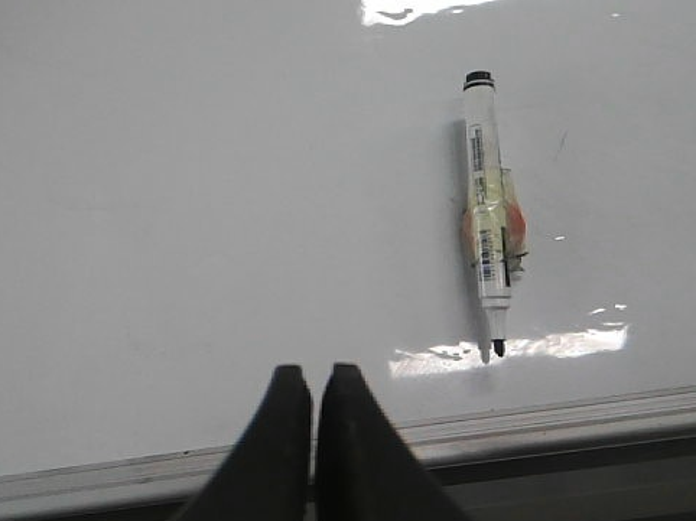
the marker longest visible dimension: 13.4 centimeters
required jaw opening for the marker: 1.6 centimeters
